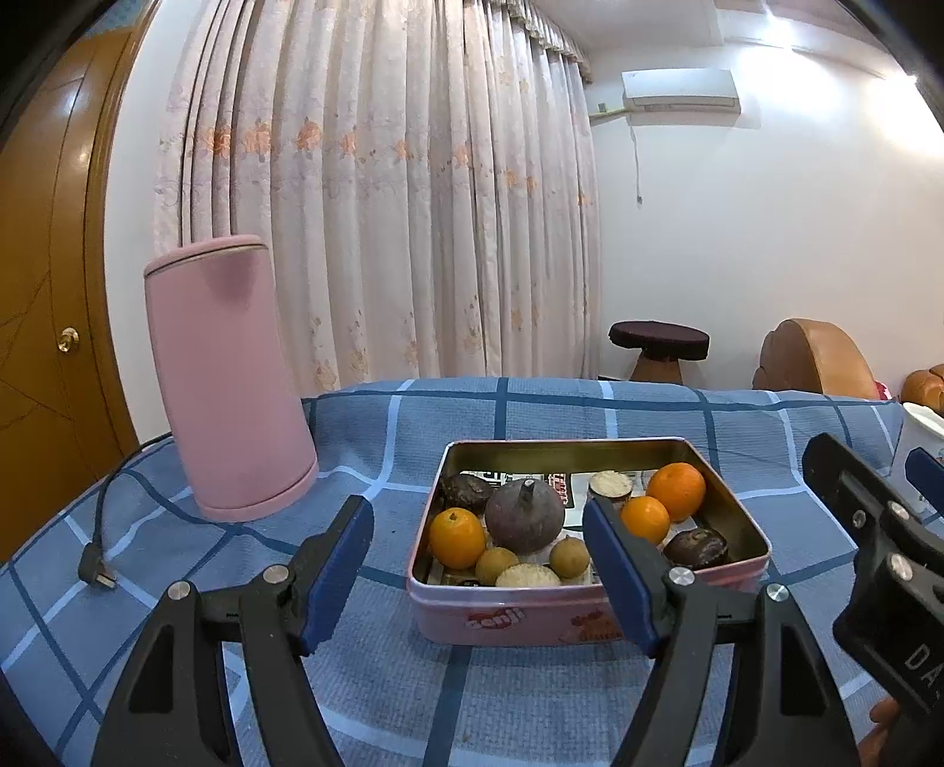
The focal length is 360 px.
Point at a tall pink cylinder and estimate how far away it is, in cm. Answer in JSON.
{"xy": [226, 379], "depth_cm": 22.7}
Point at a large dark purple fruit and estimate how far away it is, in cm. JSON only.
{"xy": [524, 521], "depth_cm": 20.7}
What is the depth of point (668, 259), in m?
2.06
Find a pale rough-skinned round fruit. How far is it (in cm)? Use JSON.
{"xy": [527, 574], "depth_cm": 17.1}
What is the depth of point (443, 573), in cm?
21.0
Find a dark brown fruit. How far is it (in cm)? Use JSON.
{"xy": [695, 546], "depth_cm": 17.9}
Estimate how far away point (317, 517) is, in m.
0.26
